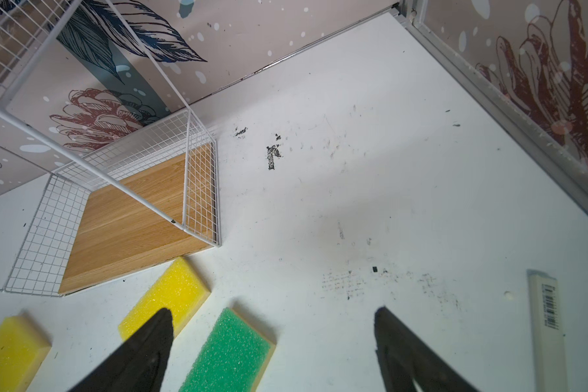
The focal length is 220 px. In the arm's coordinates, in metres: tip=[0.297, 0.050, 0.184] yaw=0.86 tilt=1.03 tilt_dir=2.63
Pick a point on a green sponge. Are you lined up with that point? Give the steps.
Green sponge: pixel (229, 365)
Spot straight below the gripper: (322, 326)
Error right in the picture ≈ -0.097 m
Error up in the picture ≈ -0.032 m
Picture right, in the arm's axes = (cos(yaw), sin(yaw)) = (cos(0.86), sin(0.86)) = (0.652, 0.758)
Picture up, in the arm's axes = (-sin(yaw), cos(yaw)) = (-0.758, 0.652)
Move = error right × picture right + error up × picture up = -0.097 × (0.652, 0.758) + (-0.032) × (-0.758, 0.652) = (-0.039, -0.094) m
New position = tip + move = (0.297, 0.050) + (-0.039, -0.094) = (0.258, -0.044) m
Length of the move = √((-0.039)² + (-0.094)²) = 0.102 m
Lined up (within 0.02 m)? 0.102 ≥ 0.02, so no
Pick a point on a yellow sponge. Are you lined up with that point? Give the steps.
Yellow sponge: pixel (179, 291)
Spot straight below the gripper: (322, 326)
Error right in the picture ≈ -0.177 m
Error up in the picture ≈ 0.039 m
Picture right, in the arm's axes = (cos(yaw), sin(yaw)) = (cos(0.86), sin(0.86)) = (0.652, 0.758)
Picture up, in the arm's axes = (-sin(yaw), cos(yaw)) = (-0.758, 0.652)
Move = error right × picture right + error up × picture up = -0.177 × (0.652, 0.758) + 0.039 × (-0.758, 0.652) = (-0.145, -0.109) m
New position = tip + move = (0.297, 0.050) + (-0.145, -0.109) = (0.152, -0.059) m
Length of the move = √((-0.145)² + (-0.109)²) = 0.181 m
Lined up (within 0.02 m)? 0.181 ≥ 0.02, so no
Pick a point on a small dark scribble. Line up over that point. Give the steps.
Small dark scribble: pixel (273, 150)
Spot straight below the gripper: (322, 326)
Error right in the picture ≈ -0.052 m
Error up in the picture ≈ 0.241 m
Picture right, in the arm's axes = (cos(yaw), sin(yaw)) = (cos(0.86), sin(0.86)) = (0.652, 0.758)
Picture up, in the arm's axes = (-sin(yaw), cos(yaw)) = (-0.758, 0.652)
Move = error right × picture right + error up × picture up = -0.052 × (0.652, 0.758) + 0.241 × (-0.758, 0.652) = (-0.217, 0.118) m
New position = tip + move = (0.297, 0.050) + (-0.217, 0.118) = (0.080, 0.168) m
Length of the move = √((-0.217)² + 0.118²) = 0.247 m
Lined up before moving (within 0.02 m)? 0.247 ≥ 0.02, so no
